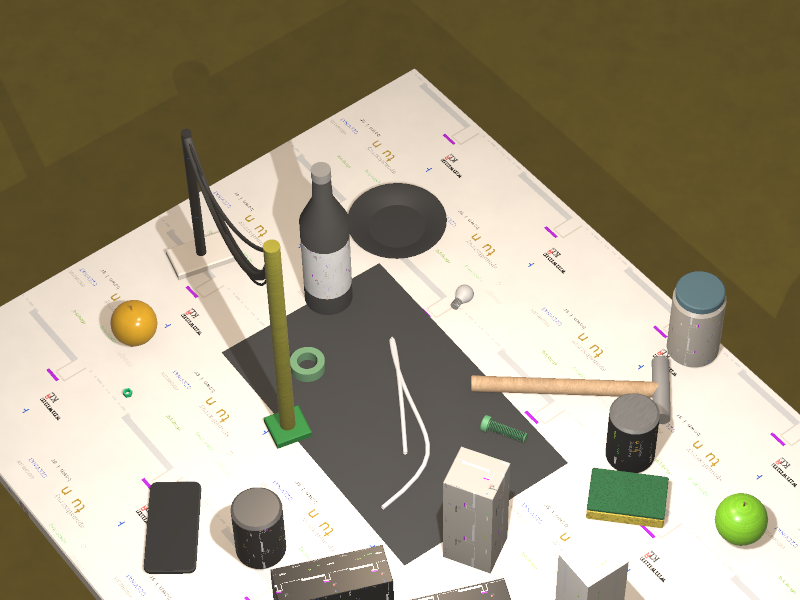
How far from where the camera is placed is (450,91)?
5202 millimetres

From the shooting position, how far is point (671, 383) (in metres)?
3.515

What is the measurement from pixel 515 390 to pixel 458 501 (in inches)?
13.51

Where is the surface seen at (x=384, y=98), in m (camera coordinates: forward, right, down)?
(3.902, -0.026, -0.344)

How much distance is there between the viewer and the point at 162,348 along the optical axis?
11.720 ft

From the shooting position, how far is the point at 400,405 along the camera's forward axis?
11.447 ft

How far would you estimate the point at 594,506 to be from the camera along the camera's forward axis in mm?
3342

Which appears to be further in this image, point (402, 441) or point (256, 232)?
point (256, 232)

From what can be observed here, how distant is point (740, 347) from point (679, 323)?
130.2 cm

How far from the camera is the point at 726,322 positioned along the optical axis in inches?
187.94

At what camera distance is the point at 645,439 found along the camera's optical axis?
131.62 inches

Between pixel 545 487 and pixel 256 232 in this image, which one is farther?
pixel 256 232

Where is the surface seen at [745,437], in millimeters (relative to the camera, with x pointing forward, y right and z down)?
(3450, 521, 207)

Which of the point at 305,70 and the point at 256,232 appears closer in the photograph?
the point at 256,232

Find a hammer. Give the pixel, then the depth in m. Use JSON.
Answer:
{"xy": [587, 386], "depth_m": 3.484}

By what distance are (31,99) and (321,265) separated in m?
1.882

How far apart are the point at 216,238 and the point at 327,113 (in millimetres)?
1514

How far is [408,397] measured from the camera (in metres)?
3.498

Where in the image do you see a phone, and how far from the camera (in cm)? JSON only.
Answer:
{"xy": [172, 528], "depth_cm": 335.3}
